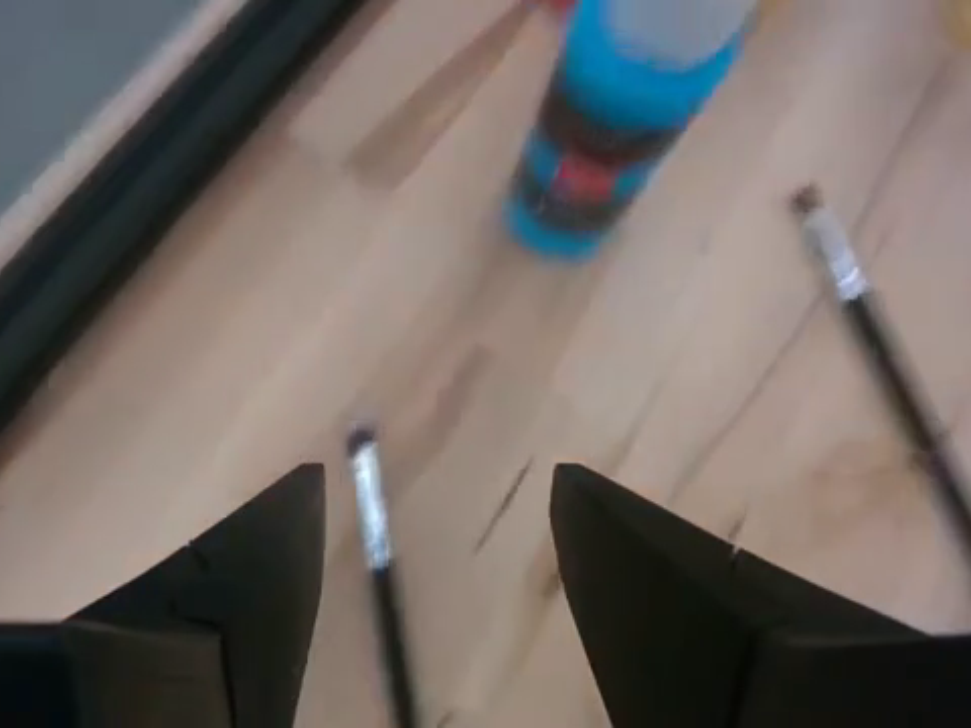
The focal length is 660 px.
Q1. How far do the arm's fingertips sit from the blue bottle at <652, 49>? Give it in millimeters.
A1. 90 mm.

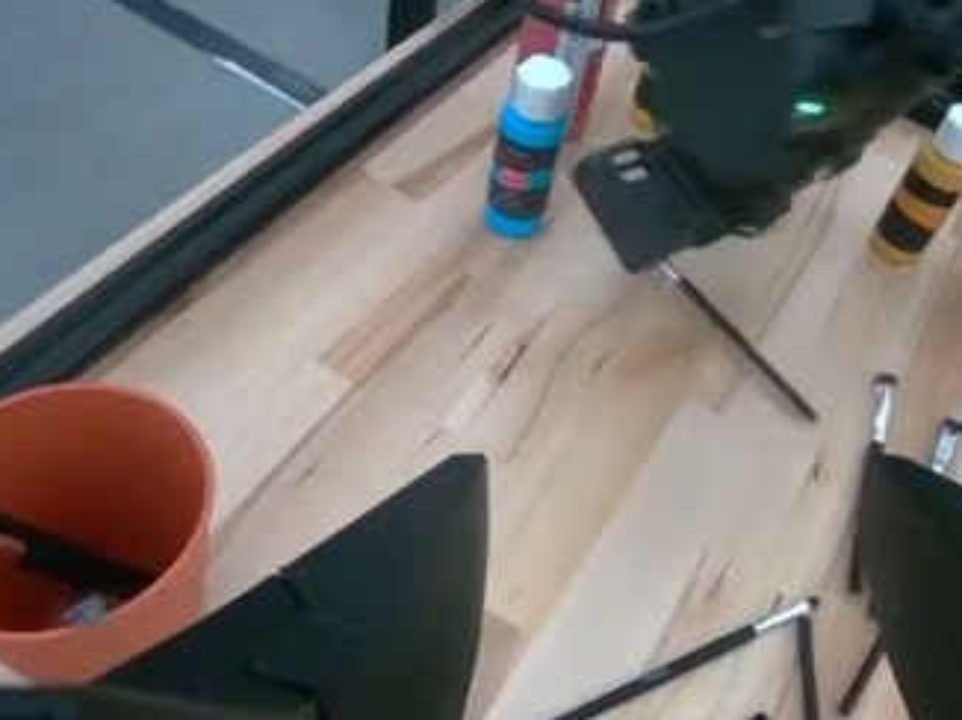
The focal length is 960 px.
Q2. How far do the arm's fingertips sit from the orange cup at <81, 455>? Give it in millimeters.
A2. 264 mm.

